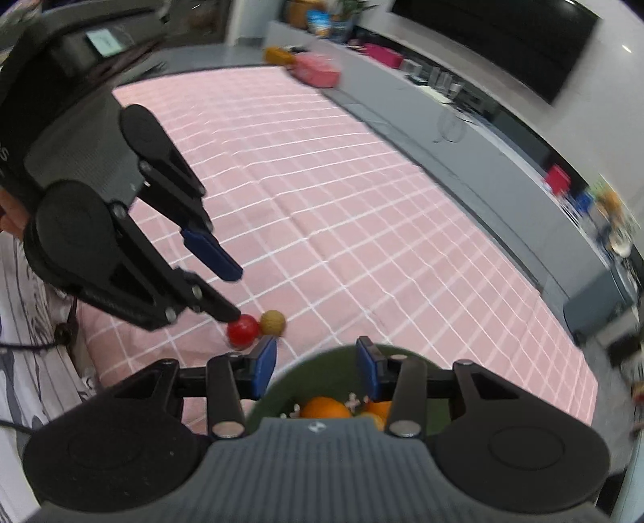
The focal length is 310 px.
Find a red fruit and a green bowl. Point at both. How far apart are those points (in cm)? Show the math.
Red fruit: at (242, 331), depth ≈ 25.6 cm
Green bowl: at (329, 373), depth ≈ 21.9 cm
Difference across the image ≈ 7.8 cm
Depth difference = 25.6 - 21.9 = 3.7 cm
Straight-line distance = sqrt(difference across the image^2 + depth difference^2) = sqrt(7.8^2 + 3.7^2) = 8.6 cm
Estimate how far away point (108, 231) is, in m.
0.112
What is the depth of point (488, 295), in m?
0.411
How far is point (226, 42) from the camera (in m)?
2.120
